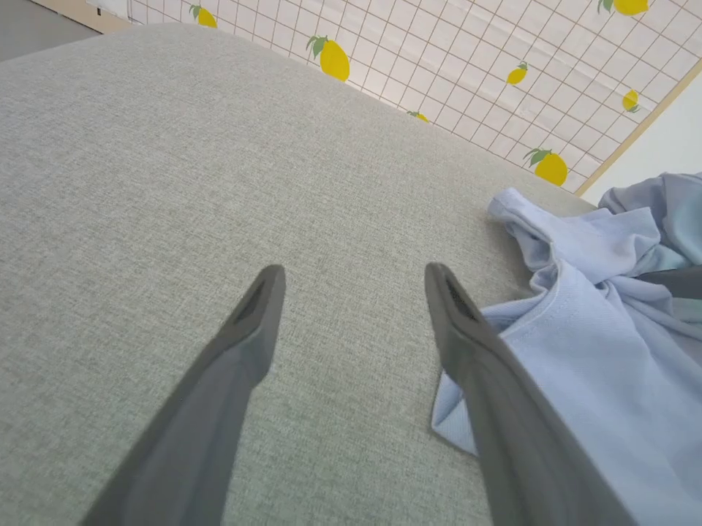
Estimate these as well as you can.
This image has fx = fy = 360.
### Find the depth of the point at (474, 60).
76.4 centimeters

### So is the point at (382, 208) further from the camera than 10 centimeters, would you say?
yes

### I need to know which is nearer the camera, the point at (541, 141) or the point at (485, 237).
the point at (485, 237)

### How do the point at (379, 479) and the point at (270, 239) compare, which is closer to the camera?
the point at (379, 479)

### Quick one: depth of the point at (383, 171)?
26.7 centimeters

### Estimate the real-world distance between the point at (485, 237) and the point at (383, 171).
8.7 centimeters

